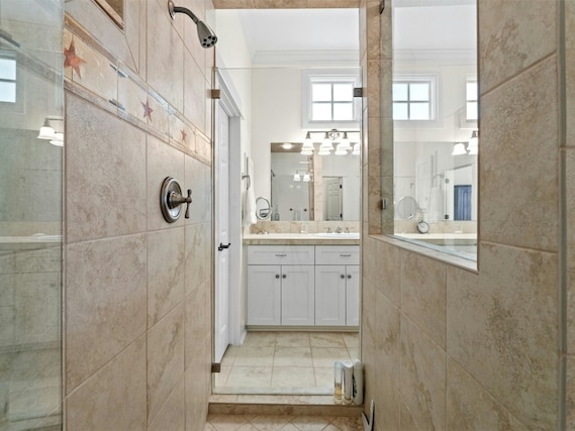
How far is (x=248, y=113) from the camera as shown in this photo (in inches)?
113

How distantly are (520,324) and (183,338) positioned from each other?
1162mm

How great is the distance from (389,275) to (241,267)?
5.10 ft

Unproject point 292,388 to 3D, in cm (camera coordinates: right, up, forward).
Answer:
(3, -107, 196)

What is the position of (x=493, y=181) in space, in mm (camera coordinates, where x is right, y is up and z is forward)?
(404, 67, 620)

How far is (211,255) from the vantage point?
1.78 m

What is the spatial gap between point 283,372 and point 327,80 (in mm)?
2617

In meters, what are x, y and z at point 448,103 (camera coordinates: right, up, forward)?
(0.58, 0.41, 1.15)

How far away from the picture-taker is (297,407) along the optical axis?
71.9 inches

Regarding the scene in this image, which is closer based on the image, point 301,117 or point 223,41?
point 223,41

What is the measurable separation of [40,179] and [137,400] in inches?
27.2

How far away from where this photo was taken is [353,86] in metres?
3.16

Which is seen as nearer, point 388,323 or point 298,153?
point 388,323

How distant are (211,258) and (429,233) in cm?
114

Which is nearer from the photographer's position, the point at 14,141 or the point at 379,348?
the point at 14,141

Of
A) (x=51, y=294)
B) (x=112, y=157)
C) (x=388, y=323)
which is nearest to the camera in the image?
(x=51, y=294)

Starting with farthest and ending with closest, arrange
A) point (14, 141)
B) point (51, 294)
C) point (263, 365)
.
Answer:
point (263, 365) → point (51, 294) → point (14, 141)

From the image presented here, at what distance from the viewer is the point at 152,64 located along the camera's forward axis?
98 centimetres

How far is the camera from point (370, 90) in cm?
171

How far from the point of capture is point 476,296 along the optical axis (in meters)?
0.66

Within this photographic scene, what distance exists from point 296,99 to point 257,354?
2341 millimetres

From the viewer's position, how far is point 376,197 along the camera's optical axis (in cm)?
167

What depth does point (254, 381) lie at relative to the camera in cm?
207
